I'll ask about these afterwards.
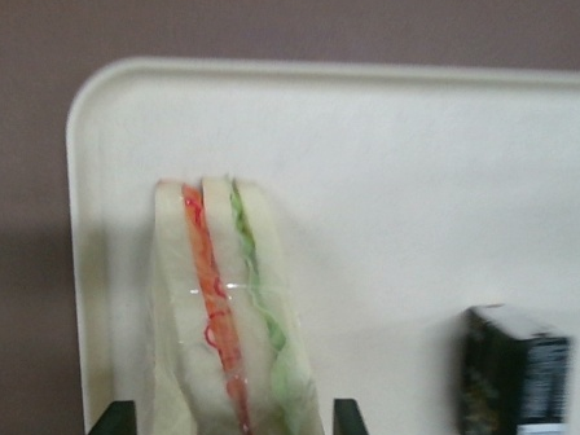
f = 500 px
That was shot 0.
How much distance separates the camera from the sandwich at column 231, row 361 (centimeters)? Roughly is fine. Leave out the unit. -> 18
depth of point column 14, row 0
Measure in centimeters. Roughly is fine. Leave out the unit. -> 22
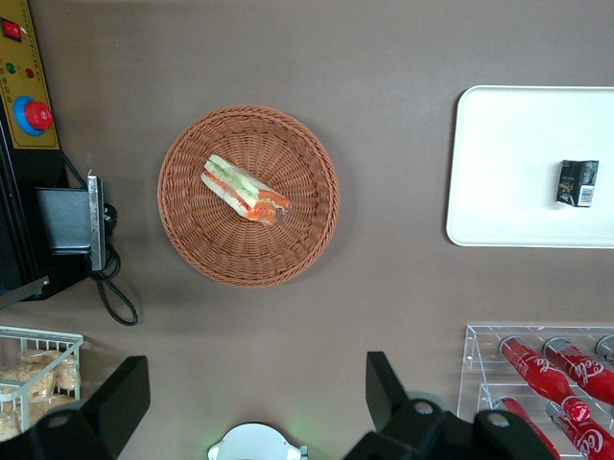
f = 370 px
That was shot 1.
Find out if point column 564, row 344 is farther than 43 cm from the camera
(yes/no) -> Yes
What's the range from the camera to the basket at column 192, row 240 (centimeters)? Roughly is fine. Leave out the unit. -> 64
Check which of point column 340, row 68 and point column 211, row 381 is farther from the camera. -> point column 211, row 381
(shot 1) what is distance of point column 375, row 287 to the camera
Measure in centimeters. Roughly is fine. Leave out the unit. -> 68
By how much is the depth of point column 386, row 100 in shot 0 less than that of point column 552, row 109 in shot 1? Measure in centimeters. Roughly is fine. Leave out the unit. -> 36
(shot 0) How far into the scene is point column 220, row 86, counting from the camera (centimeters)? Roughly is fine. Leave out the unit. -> 23
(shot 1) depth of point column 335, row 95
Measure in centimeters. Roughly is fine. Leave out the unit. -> 61
